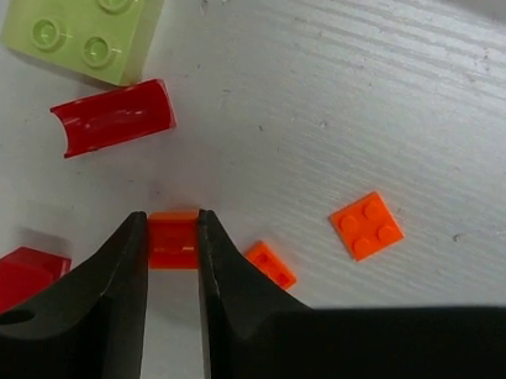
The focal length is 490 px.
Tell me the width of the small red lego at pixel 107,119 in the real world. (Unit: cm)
1.5 cm

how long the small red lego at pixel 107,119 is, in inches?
1.3 in

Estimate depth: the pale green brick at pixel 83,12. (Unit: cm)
13.8 cm

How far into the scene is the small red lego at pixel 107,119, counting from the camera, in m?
0.146 m

